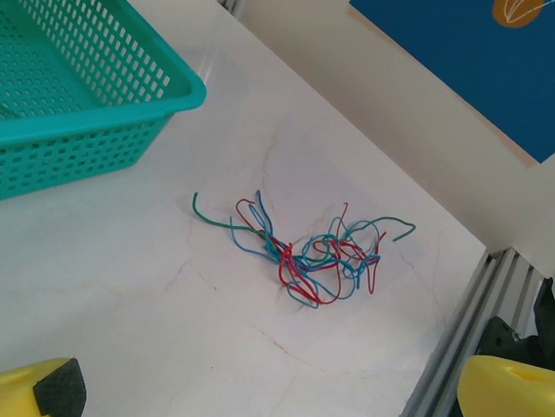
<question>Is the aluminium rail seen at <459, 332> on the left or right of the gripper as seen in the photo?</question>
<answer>Right</answer>
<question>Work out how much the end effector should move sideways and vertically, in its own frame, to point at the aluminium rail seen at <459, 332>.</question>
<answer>22.9 cm right and 23.1 cm down</answer>
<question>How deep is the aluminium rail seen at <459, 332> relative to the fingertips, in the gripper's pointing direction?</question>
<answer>29.2 cm</answer>
